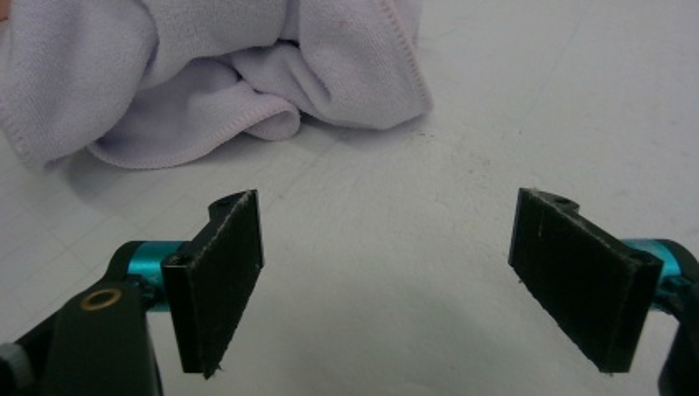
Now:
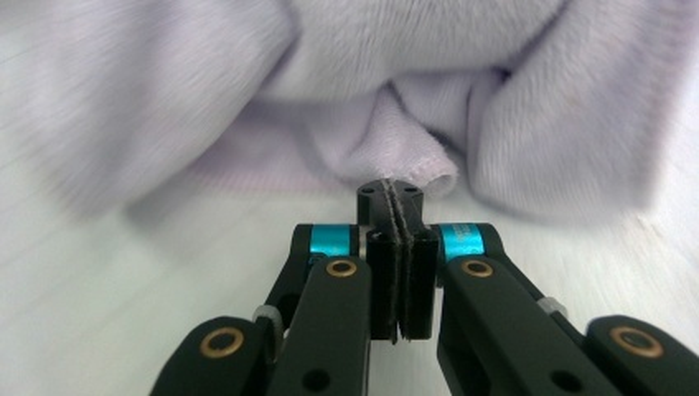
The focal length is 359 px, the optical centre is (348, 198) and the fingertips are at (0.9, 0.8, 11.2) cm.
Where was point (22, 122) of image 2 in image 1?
out of view
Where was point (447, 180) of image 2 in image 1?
[288, 117]
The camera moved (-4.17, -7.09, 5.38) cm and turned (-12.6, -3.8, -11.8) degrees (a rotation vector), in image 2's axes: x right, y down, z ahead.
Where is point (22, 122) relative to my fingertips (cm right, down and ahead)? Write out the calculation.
In image 1: out of view, so can't triangulate
Depth ≈ 14.3 cm
Right of the camera = (x − centre x) × depth ÷ focal length = (22 − 348) × 14.3 ÷ 359 = -13.0 cm
Down from the camera = (y − centre y) × depth ÷ focal length = (122 − 198) × 14.3 ÷ 359 = -3.0 cm
From the fingertips = (right, down, depth) − fingertips = (-13.0, -3.0, 14.3) − (0.9, 0.8, 11.2) = (-13.9, -3.8, 3.1) cm
Would the fingertips close on that exact spot? no
